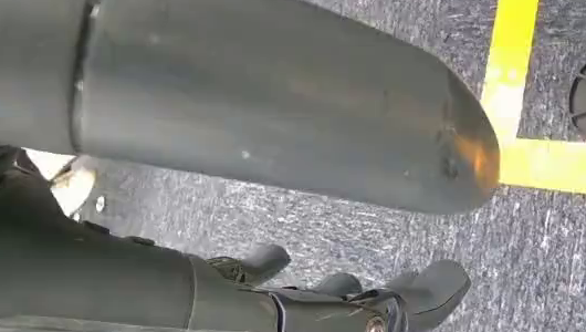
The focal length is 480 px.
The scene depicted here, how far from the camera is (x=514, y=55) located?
2.143 feet

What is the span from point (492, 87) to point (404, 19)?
0.23m

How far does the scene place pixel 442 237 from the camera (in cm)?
69.5

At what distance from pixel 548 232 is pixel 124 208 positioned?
1.23 m

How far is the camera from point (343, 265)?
0.83m

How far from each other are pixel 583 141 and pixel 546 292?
0.642 feet

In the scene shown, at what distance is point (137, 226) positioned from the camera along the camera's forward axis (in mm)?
1412

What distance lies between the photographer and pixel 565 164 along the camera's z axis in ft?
1.90

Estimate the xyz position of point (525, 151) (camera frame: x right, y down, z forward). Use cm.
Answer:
(31.6, -2.0, 62.0)

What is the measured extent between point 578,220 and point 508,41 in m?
0.28

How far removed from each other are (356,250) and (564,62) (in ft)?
1.42

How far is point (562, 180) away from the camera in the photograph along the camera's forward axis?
1.895 feet

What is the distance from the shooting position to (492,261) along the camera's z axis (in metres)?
0.63

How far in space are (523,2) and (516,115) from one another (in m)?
0.17

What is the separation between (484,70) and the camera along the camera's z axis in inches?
27.06

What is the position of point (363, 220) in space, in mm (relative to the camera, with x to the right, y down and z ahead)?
(122, 94, 815)

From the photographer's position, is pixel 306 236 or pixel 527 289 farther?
pixel 306 236

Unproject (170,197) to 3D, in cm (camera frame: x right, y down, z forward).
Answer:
(-32.2, 8.4, 132.2)

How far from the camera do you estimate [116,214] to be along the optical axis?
1.52m
